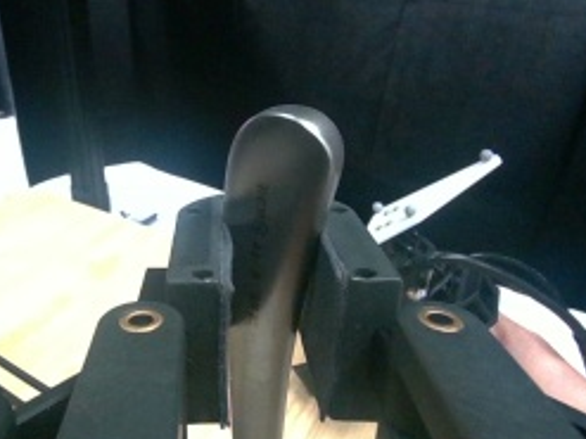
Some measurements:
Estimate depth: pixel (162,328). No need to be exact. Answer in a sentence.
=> In this image, the depth of pixel (162,328) is roughly 69 millimeters.
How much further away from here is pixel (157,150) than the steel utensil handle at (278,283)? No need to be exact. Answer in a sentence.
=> The depth offset of pixel (157,150) relative to the steel utensil handle at (278,283) is 1431 millimeters.
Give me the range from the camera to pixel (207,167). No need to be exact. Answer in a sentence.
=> Along the camera's viewing axis, pixel (207,167) is 1466 millimeters out.
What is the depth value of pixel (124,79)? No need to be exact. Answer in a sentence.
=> The estimated depth of pixel (124,79) from the camera is 1435 millimeters.
